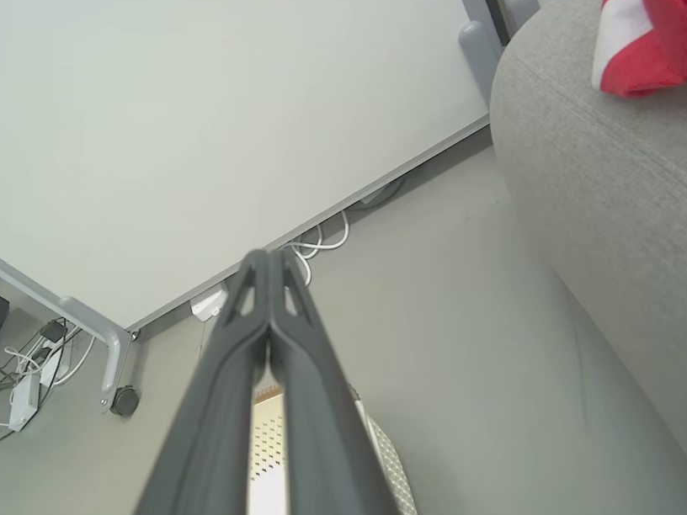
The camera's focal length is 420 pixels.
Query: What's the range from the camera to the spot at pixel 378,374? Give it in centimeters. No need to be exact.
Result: 63cm
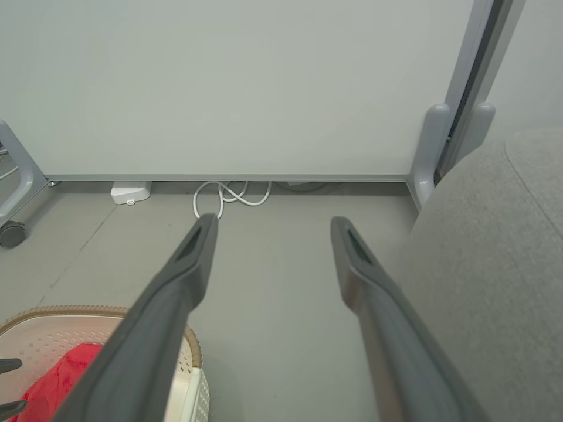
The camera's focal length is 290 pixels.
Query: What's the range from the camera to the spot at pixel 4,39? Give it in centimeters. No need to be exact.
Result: 48cm
